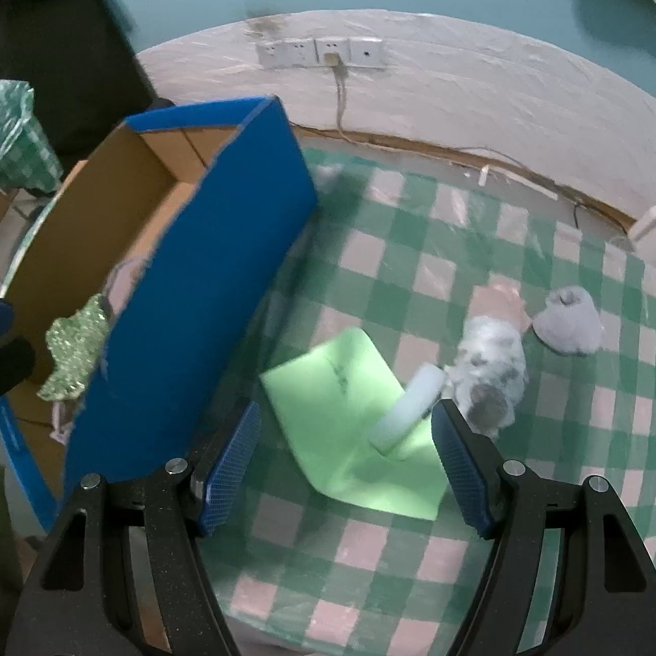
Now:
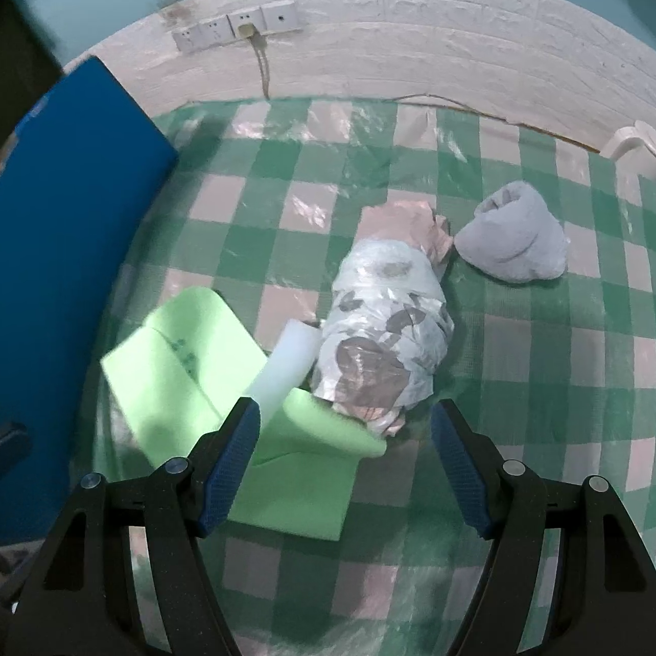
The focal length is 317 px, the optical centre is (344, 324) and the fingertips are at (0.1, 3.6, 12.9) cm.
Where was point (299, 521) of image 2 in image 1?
[407, 506]
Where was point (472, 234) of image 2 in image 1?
[546, 320]
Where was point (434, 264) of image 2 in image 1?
[521, 338]
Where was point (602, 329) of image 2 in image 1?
[615, 389]
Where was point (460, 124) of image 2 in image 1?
[542, 226]
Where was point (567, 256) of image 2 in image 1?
[601, 338]
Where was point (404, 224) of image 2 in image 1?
[504, 306]
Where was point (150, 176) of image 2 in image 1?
[297, 215]
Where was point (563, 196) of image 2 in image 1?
[603, 290]
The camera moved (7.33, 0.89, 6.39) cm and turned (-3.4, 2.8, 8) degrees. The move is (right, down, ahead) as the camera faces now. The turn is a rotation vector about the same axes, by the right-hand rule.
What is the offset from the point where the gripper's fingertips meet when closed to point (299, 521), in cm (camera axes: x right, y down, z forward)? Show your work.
Same point in image 1: (407, 506)
Lens distortion: too large to triangulate
Depth ≈ 13.5 cm
Right of the camera ≈ -2.3 cm
Down from the camera ≈ 9.8 cm
From the fingertips = (right, down, depth) - fingertips = (-2.3, 9.8, 13.5) - (0.1, 3.6, 12.9) = (-2.4, 6.2, 0.6) cm
Would closing now pinch that exact spot? no
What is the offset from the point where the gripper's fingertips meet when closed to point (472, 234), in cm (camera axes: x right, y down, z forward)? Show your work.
Same point in image 1: (546, 320)
Lens distortion: too large to triangulate
Depth ≈ 13.7 cm
Right of the camera ≈ 6.1 cm
Down from the camera ≈ -4.3 cm
From the fingertips = (right, down, depth) - fingertips = (6.1, -4.3, 13.7) - (0.1, 3.6, 12.9) = (6.0, -7.9, 0.8) cm
Would closing now pinch that exact spot? no
